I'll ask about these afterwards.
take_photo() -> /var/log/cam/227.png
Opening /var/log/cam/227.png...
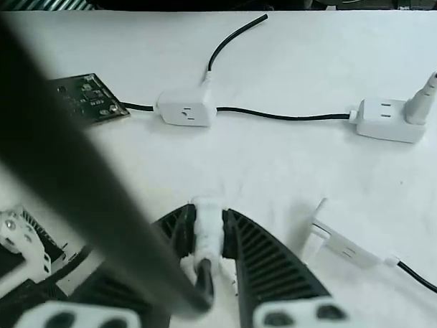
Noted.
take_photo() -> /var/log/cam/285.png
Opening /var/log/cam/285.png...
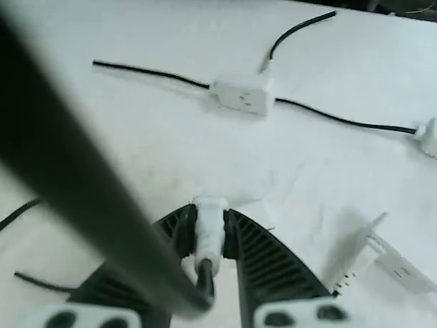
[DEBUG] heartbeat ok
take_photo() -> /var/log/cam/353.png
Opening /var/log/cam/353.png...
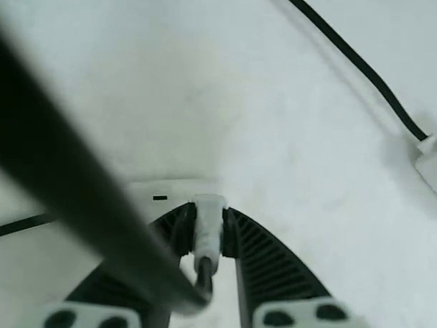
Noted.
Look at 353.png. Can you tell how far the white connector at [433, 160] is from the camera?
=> Roughly 18.5 centimetres
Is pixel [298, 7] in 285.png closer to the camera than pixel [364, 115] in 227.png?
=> Nope
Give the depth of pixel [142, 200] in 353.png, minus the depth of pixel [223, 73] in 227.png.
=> -15.8 centimetres
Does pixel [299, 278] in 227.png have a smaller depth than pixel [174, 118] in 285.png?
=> Yep
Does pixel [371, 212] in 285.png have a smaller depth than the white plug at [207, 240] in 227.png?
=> Nope
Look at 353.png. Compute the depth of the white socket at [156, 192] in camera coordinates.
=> Roughly 17.6 centimetres
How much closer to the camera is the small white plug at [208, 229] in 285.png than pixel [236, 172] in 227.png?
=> 15.5 centimetres
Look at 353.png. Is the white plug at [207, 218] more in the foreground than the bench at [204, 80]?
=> Yep
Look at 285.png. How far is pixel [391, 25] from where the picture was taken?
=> Roughly 33.1 centimetres
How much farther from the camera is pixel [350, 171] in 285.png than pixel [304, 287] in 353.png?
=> 16.8 centimetres
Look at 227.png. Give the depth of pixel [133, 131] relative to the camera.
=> Roughly 30.9 centimetres
